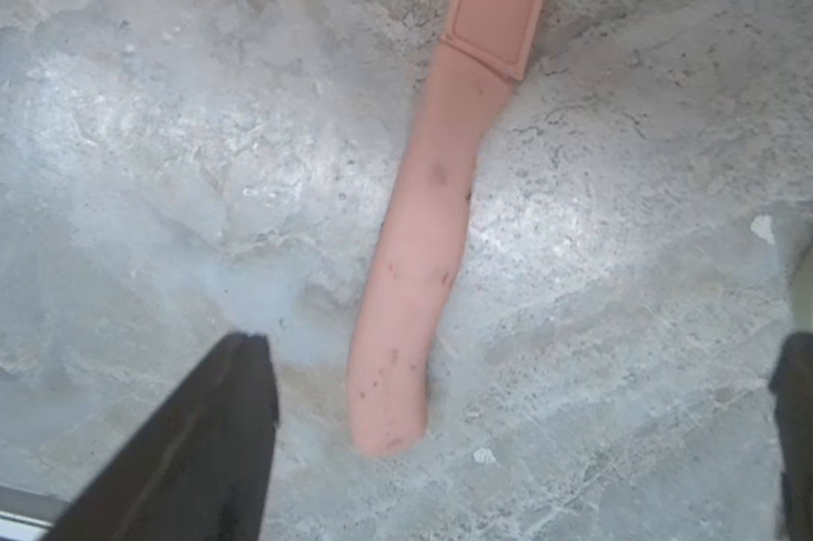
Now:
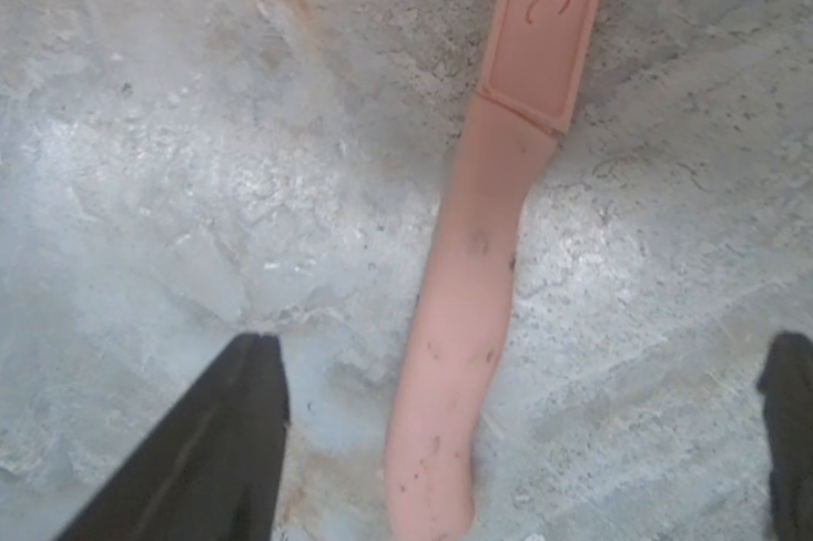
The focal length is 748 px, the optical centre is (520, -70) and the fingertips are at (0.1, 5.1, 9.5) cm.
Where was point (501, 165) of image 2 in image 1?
[461, 108]
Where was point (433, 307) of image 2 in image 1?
[395, 234]
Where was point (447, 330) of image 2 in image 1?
[407, 254]
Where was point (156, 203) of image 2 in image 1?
[148, 131]
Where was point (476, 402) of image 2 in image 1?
[432, 323]
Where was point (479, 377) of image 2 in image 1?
[435, 298]
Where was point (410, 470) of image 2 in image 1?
[370, 378]
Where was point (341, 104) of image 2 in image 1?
[318, 48]
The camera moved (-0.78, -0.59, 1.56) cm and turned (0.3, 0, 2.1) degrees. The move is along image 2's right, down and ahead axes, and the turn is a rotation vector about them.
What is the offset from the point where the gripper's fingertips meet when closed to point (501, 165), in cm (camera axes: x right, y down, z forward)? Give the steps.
In image 1: (461, 108)
Lens distortion: small
Corrected for the turn = (461, 108) rotated by (-0.3, 0, -2.1) degrees = (468, 114)
Parallax in y = 114 - 165 = -51 px
Pixels from centre = 114 - (-70) = 184 px
Depth = (focal length · move down - pixels from centre · move ahead) / parallax = (748 · (-0.59) - 184 · 1.56) / (-51) = (-441.32 - 287.04) / (-51) = -728.36 / (-51) = 14.3 cm
Right of the camera ≈ -0.4 cm
Down from the camera ≈ 4.2 cm
Offset = (right, down, depth) - fingertips = (-0.4, 4.2, 14.3) - (0.1, 5.1, 9.5) = (-0.5, -0.9, 4.8) cm
Between the fingers? no
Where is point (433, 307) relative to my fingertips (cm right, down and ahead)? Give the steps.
In image 1: (395, 234)
Lens distortion: small
Corrected for the turn = (395, 234) rotated by (-0.3, 0, -2.1) degrees = (406, 243)
Parallax in y = 243 - 307 = -64 px
Pixels from centre = 243 - (-70) = 313 px
Depth = (focal length · move down - pixels from centre · move ahead) / parallax = (748 · (-0.59) - 313 · 1.56) / (-64) = (-441.32 - 488.28) / (-64) = -929.6 / (-64) = 14.5 cm
Right of the camera ≈ -1.7 cm
Down from the camera ≈ 6.8 cm
Offset = (right, down, depth) - fingertips = (-1.7, 6.8, 14.5) - (0.1, 5.1, 9.5) = (-1.8, 1.7, 5.0) cm
Between the fingers? no
